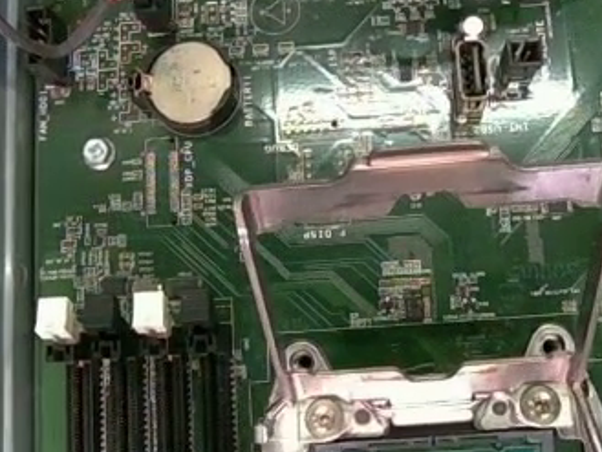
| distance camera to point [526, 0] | 17.0 centimetres |
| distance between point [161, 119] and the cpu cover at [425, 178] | 8.9 centimetres |
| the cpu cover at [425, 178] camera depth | 10.5 centimetres |
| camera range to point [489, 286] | 16.1 centimetres |
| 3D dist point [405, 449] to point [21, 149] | 11.3 centimetres |
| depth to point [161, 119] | 17.5 centimetres |
